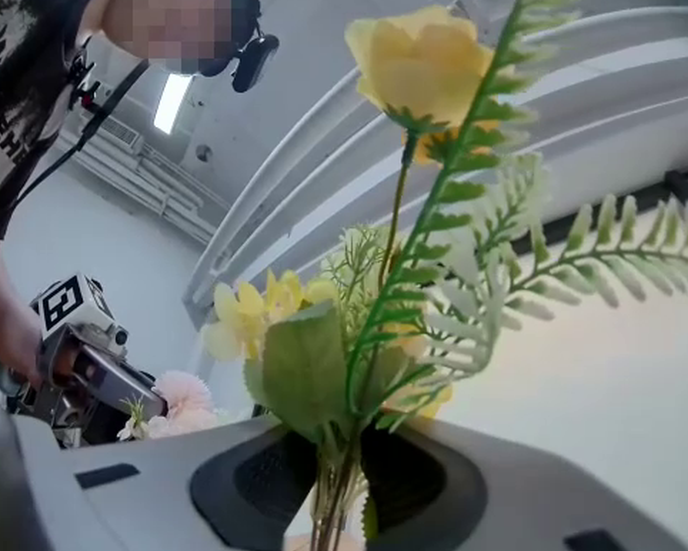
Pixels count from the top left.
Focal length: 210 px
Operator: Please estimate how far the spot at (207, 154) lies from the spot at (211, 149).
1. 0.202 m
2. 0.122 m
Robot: 2.
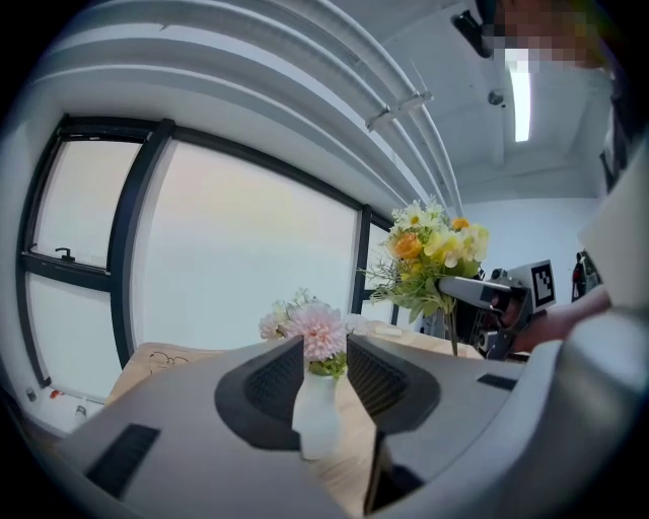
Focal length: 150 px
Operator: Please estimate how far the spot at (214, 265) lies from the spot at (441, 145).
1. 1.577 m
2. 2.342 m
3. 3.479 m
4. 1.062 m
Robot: 1.
